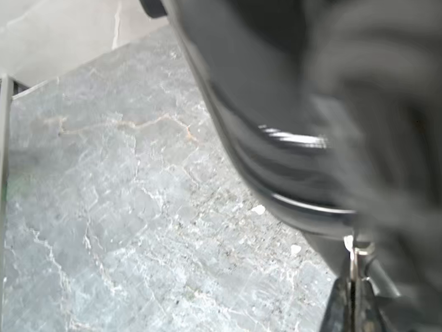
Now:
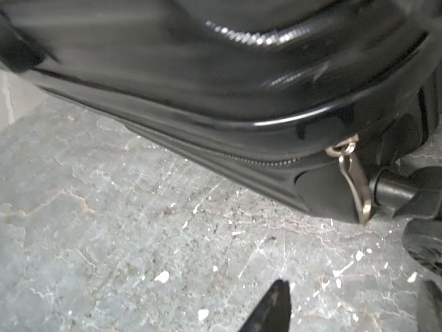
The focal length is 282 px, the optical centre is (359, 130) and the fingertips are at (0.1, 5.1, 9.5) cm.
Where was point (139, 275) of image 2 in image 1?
[238, 203]
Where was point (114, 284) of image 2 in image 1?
[215, 204]
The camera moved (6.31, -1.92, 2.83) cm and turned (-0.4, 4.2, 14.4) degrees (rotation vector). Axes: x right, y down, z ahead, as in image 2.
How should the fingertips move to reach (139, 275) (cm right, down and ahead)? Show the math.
In image 1: (238, 203)
Lens distortion: small
With the camera's turn undone = (238, 203) rotated by (0.4, -4.2, -14.4) degrees = (236, 234)
Shift in x = 236 - 139 = 97 px
Pixels from centre = 236 - 359 = -123 px
Depth = (focal length * move right - pixels from centre * move ahead) / shift = (282 * 6.31 - (-123) * 2.83) / 97 = (1779.42 - (-348.09)) / 97 = 2127.51 / 97 = 21.9 cm
Right of the camera: about -17.0 cm
Down from the camera: about 10.6 cm
Offset = (right, down, depth) - fingertips = (-17.0, 10.6, 21.9) - (0.1, 5.1, 9.5) = (-17.1, 5.5, 12.4) cm
Would closing now pinch that exact spot? no
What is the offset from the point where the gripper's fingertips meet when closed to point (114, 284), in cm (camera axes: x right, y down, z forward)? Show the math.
In image 1: (215, 204)
Lens distortion: small
With the camera's turn undone = (215, 204) rotated by (0.4, -4.2, -14.4) degrees = (212, 242)
Shift in x = 212 - 114 = 98 px
Pixels from centre = 212 - 359 = -147 px
Depth = (focal length * move right - pixels from centre * move ahead) / shift = (282 * 6.31 - (-147) * 2.83) / 98 = (1779.42 - (-416.01)) / 98 = 2195.43 / 98 = 22.4 cm
Right of the camera: about -19.5 cm
Down from the camera: about 11.4 cm
Offset = (right, down, depth) - fingertips = (-19.5, 11.4, 22.4) - (0.1, 5.1, 9.5) = (-19.6, 6.3, 12.9) cm
Would closing now pinch that exact spot? no
